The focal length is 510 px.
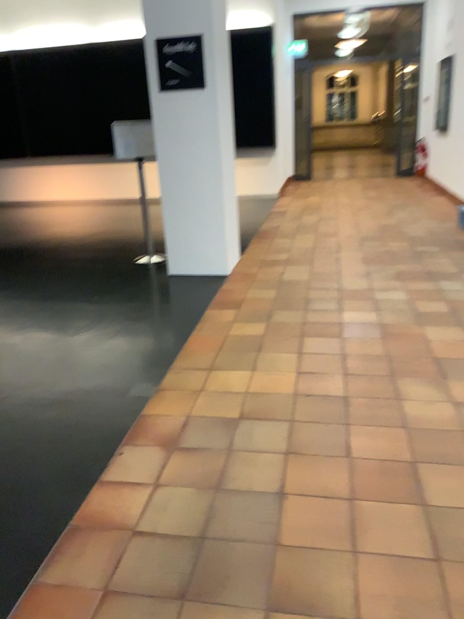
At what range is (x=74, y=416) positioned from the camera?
8.17 feet

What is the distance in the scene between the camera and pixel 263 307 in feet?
12.3

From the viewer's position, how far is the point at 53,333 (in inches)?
138

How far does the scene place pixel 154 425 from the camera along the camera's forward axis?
2.38 meters

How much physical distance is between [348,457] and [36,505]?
1.21 meters

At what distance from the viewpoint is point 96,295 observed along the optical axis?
4.25 meters

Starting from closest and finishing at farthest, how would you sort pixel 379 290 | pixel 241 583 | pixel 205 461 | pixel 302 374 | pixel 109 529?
pixel 241 583 → pixel 109 529 → pixel 205 461 → pixel 302 374 → pixel 379 290

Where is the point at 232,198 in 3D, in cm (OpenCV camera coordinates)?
(1, -94, 463)

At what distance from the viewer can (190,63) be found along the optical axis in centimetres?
418

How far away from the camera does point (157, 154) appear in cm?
449

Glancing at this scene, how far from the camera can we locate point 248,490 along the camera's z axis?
1912 mm

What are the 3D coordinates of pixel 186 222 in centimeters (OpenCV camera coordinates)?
(-41, -73, 467)

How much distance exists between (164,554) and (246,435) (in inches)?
27.7

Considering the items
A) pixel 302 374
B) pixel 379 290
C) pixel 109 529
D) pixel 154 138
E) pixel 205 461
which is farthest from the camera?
pixel 154 138

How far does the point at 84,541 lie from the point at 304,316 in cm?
217

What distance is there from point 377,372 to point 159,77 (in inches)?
120

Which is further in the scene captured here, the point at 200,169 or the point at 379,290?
the point at 200,169

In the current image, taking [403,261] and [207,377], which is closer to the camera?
[207,377]

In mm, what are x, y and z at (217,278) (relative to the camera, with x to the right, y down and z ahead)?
(-118, -216, 4508)

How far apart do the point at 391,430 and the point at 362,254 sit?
2888 mm

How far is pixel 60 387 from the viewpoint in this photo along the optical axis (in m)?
2.78

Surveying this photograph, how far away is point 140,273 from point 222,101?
1.68m

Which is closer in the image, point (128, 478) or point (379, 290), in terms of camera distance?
point (128, 478)
